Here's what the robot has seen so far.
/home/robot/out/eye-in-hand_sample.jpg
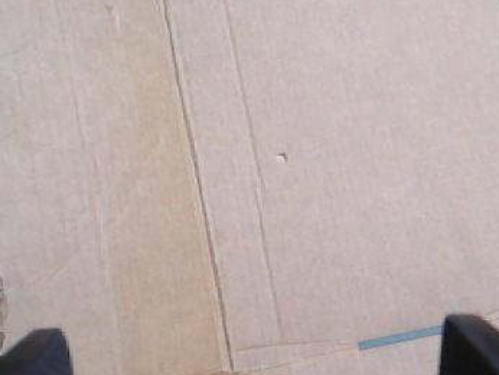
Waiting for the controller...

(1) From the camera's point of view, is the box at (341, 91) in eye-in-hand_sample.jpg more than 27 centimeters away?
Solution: yep
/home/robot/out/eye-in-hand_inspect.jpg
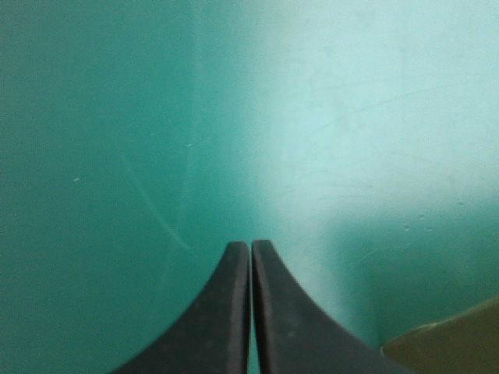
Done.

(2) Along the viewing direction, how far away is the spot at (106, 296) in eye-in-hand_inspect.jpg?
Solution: I'd estimate 27.9 centimeters.
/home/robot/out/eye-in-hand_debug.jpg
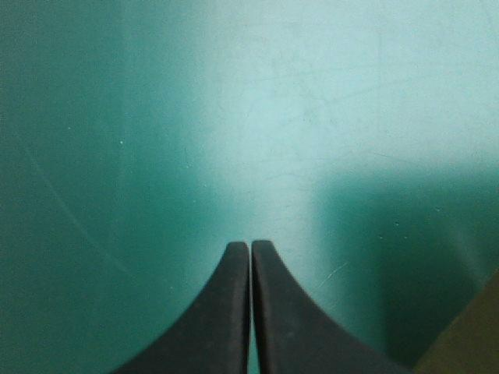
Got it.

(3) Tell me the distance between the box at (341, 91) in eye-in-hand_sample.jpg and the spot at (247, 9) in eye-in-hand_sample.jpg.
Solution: About 6.2 centimeters apart.
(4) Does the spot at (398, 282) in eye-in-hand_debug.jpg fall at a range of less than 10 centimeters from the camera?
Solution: nope
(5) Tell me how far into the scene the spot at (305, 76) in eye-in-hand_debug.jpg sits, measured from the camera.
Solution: That's 24.4 centimeters.
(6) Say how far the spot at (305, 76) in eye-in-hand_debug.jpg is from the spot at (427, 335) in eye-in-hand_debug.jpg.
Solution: About 18.9 centimeters.
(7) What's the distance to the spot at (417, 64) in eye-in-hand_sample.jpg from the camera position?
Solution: About 36.1 centimeters.
